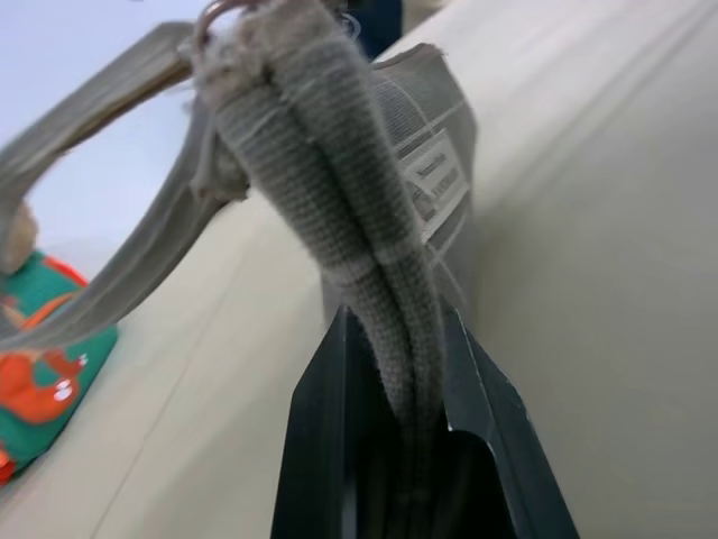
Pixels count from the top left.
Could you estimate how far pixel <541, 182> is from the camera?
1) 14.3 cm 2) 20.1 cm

2)

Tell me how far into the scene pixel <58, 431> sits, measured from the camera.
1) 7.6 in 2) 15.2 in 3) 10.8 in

2)

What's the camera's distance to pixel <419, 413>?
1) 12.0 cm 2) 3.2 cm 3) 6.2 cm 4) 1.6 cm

3)

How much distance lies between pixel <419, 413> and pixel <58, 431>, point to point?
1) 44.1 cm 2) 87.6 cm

1)

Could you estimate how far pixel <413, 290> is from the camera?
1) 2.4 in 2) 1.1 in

1)

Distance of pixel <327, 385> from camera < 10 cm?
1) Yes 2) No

1)

